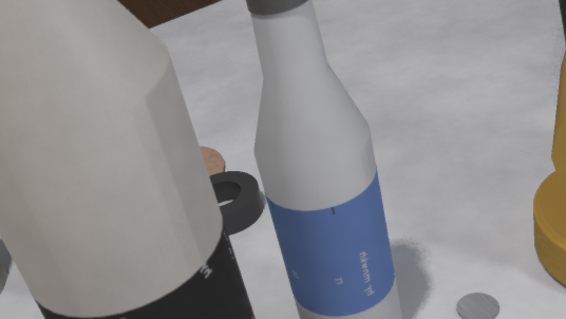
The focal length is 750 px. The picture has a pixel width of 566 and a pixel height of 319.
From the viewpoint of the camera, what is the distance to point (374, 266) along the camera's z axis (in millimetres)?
404

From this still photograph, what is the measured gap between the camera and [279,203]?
382mm

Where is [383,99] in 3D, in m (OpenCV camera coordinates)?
(0.089, -0.053, 0.680)

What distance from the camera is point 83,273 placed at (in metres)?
0.267

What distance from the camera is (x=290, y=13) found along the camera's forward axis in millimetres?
335

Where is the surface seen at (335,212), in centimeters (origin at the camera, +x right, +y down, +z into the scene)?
(2.6, 2.7, 37.5)

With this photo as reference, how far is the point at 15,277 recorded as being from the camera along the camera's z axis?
0.573 m

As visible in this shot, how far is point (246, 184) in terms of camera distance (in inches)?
22.81

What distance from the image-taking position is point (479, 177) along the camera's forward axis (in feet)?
1.828

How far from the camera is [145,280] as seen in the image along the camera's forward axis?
0.275 m

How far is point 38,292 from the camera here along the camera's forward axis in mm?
284

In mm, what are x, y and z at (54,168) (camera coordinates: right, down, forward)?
(-76, 3, 242)
